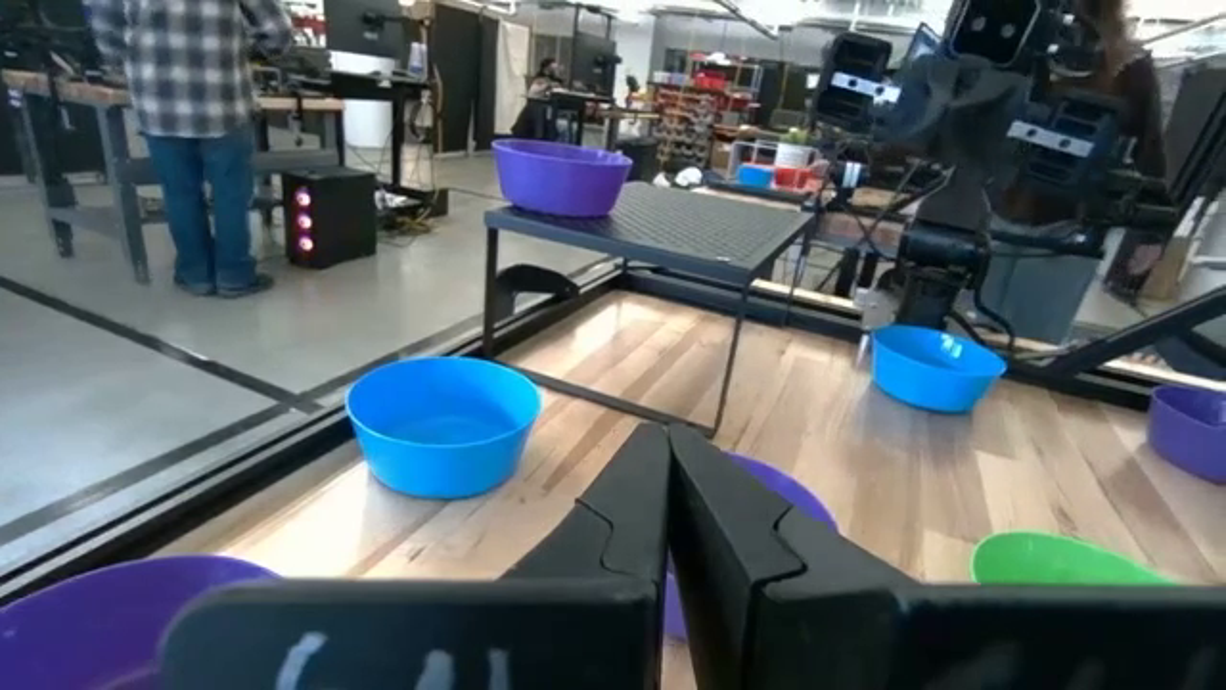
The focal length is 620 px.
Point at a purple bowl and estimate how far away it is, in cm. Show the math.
Pixel: (560, 179)
Endpoints: (499, 171), (620, 187)
Span in the image = √((620 − 499)² + (187 − 171)²) = 122 px
Real span ≈ 9.7 cm
Distance from the camera = focal length × real span / span in the image = 620 × 9.7 / 122 = 49.3 cm
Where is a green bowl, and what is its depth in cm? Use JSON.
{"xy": [1020, 556], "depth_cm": 31.8}
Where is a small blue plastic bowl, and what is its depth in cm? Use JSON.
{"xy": [939, 370], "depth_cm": 52.9}
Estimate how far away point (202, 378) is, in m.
1.905
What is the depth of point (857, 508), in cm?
40.3
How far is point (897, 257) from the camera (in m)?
0.673
